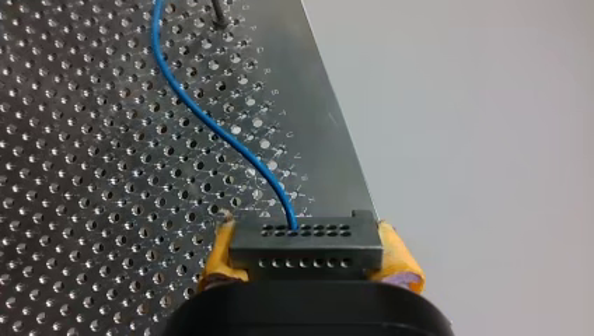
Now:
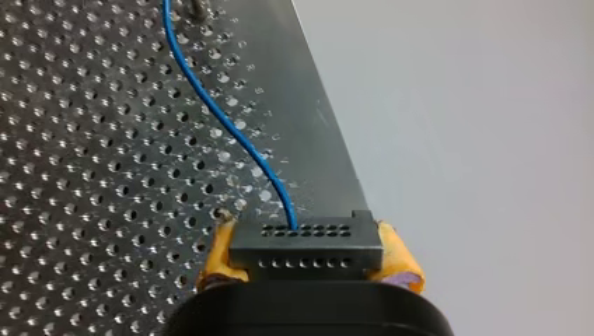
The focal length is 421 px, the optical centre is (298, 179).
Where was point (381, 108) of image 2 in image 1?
[385, 110]
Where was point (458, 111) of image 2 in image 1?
[455, 114]
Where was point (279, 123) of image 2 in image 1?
[293, 123]
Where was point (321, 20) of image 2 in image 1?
[332, 29]
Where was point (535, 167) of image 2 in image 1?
[524, 166]
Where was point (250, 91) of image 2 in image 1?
[266, 92]
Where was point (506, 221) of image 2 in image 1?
[496, 215]
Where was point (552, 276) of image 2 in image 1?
[537, 265]
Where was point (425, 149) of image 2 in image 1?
[424, 148]
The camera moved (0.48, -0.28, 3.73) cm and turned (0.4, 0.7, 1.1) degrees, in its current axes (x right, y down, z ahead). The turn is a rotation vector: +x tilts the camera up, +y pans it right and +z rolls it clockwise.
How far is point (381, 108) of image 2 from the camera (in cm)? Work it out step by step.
Match in image 1: (385, 110)
Lens distortion: small
With the camera's turn undone = (385, 110) rotated by (-0.4, -0.7, -1.1) degrees = (378, 112)
Disparity in y = 112 - 108 = 4 px, too small to triangulate
Estimated depth ~ 33.8 cm
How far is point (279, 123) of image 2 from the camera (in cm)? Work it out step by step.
Match in image 1: (293, 123)
Lens distortion: small
With the camera's turn undone = (293, 123) rotated by (-0.4, -0.7, -1.1) degrees = (287, 126)
Disparity in x = 287 - 279 = 8 px, too small to triangulate
Estimated depth ~ 33.0 cm
